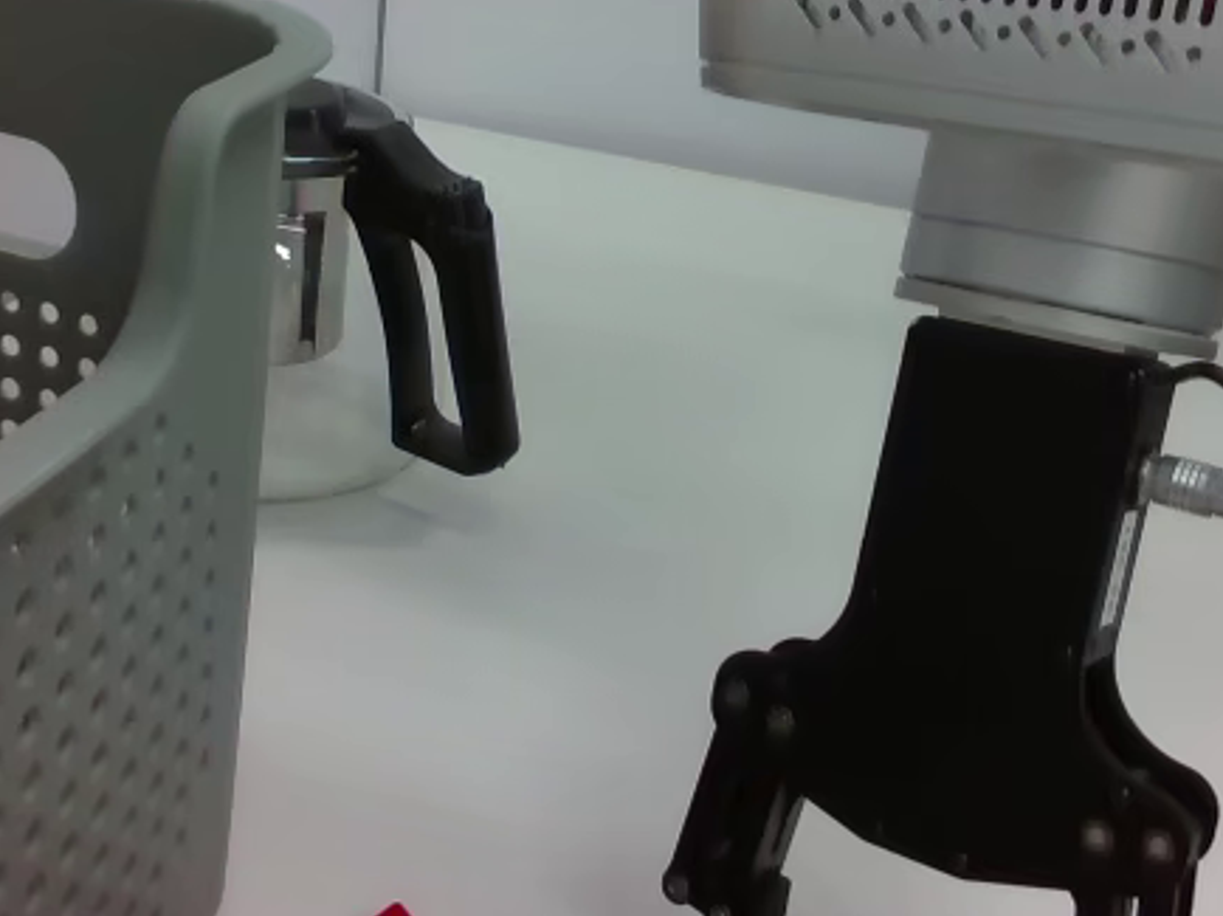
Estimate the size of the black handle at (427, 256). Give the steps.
True size ≈ 10.9 cm
Edges: (401, 123), (472, 474)
Size in pixels = sqrt((472 - 401)^2 + (474 - 123)^2) = 358 px
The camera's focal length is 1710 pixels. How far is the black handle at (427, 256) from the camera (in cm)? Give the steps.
Depth = focal length * true size / size in pixels = 1710 * 10.9 / 358 = 52.1 cm
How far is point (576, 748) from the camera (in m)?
0.44
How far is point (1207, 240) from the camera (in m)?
0.27
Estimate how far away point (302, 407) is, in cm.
58.1
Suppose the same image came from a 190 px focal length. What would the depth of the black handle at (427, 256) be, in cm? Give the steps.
Depth = focal length * true size / size in pixels = 190 * 10.9 / 358 = 5.8 cm
